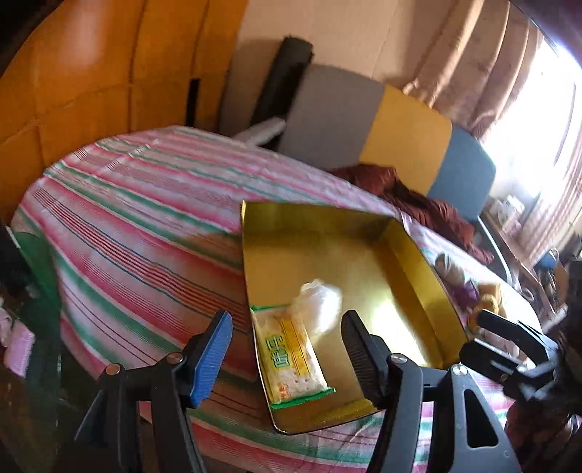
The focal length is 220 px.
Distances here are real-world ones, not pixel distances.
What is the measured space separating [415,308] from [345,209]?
0.194 metres

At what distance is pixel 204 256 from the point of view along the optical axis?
0.910ft

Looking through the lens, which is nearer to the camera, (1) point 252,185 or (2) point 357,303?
(2) point 357,303

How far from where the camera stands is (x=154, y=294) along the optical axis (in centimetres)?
22.0

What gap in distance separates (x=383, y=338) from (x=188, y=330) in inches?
9.14

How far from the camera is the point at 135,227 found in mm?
277

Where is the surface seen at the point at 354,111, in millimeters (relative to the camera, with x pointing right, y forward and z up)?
(307, 821, 636)

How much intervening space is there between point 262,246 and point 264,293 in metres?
0.079

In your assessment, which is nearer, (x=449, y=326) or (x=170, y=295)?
(x=170, y=295)

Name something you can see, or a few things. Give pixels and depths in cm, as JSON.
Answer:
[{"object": "red-brown garment", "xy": [418, 197], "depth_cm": 61.2}, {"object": "pink-and-green striped tablecloth", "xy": [146, 226], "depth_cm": 28.5}, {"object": "gold tray", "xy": [411, 262], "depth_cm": 33.1}, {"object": "cracker packet", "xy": [291, 357], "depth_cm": 18.9}]

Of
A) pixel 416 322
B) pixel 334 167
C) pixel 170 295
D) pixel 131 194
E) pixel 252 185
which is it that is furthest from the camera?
pixel 334 167

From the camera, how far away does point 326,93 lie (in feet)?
2.666

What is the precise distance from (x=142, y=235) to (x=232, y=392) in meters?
0.240

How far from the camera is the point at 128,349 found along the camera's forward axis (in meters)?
0.169

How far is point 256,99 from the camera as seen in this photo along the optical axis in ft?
3.605

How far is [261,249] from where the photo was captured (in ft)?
1.011

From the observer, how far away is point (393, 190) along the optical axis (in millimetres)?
633

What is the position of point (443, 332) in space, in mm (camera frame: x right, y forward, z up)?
(232, 256, -116)
